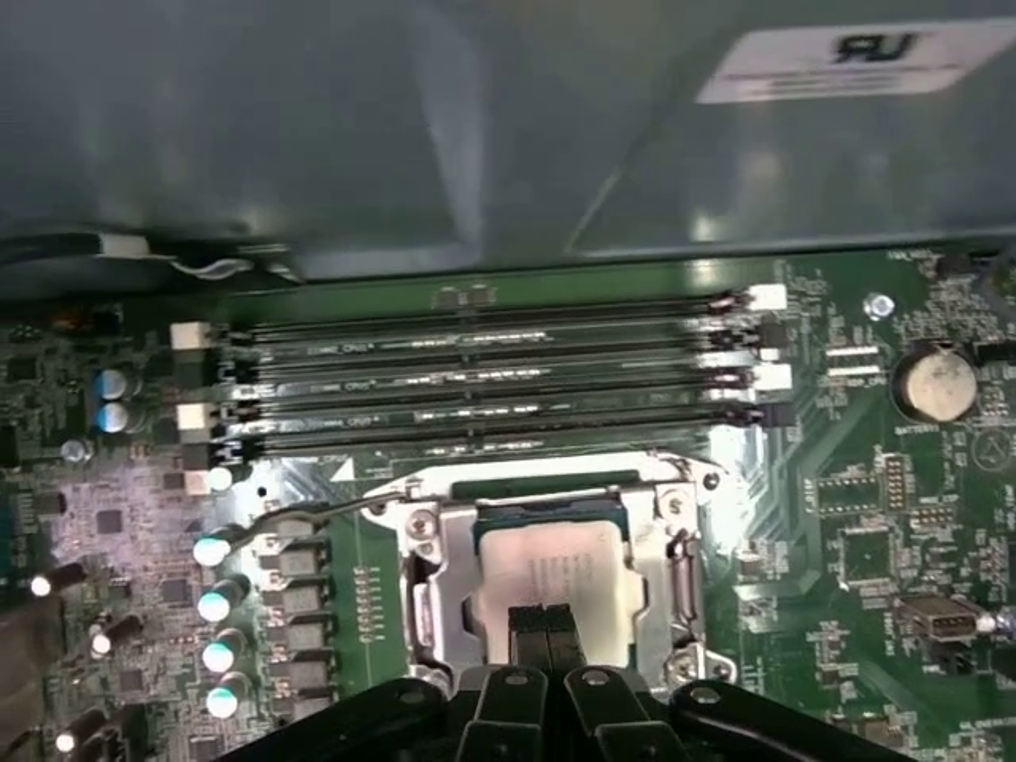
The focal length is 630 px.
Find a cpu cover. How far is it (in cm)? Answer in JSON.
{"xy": [435, 580], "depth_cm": 16.8}
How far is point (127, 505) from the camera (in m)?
0.174
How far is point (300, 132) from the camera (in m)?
0.083
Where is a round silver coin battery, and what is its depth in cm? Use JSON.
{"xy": [932, 383], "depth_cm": 17.5}
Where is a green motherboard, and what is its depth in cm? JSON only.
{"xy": [856, 540], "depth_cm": 18.1}
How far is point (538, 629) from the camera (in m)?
0.146
